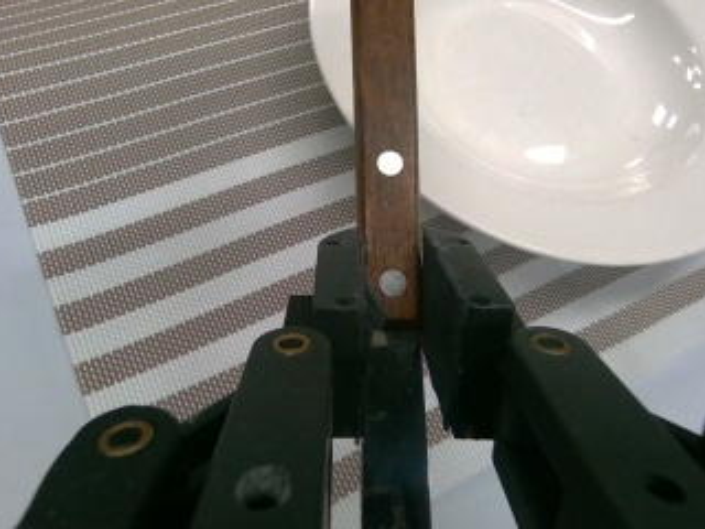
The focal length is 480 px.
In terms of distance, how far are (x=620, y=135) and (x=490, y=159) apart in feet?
0.223

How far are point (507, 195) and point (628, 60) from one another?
12.0 cm

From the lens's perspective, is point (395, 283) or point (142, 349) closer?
point (395, 283)

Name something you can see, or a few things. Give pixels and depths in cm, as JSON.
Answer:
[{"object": "wooden-handled knife", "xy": [384, 166], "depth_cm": 10.2}]

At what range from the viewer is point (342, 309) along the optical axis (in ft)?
0.242

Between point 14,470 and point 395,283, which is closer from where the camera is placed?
point 395,283

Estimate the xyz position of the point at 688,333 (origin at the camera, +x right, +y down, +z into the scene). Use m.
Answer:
(0.142, 0.029, 0.203)

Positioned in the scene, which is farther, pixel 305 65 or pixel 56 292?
pixel 305 65

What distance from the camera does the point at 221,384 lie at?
6.63 inches

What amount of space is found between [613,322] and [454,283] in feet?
0.502

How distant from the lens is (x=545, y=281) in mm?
202

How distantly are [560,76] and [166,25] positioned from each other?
191 millimetres

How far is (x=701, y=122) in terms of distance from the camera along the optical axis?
214 millimetres

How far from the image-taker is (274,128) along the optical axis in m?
0.211

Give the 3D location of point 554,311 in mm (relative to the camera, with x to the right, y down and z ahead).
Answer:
(82, 19, 197)

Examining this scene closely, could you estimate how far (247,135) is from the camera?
0.681 ft

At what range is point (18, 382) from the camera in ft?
0.523

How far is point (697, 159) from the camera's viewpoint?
0.204 meters
